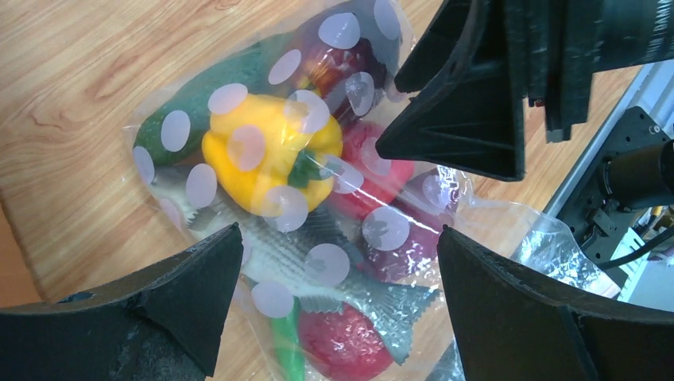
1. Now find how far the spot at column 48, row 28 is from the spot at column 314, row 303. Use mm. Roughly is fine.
296 mm.
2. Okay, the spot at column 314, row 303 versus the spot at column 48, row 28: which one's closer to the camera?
The spot at column 314, row 303.
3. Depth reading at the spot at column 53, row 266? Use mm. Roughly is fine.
243 mm.
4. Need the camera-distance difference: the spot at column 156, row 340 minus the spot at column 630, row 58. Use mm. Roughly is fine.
-48 mm.
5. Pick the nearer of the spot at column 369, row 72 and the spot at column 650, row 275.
The spot at column 369, row 72.
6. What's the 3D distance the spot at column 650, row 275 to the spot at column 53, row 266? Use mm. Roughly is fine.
563 mm.
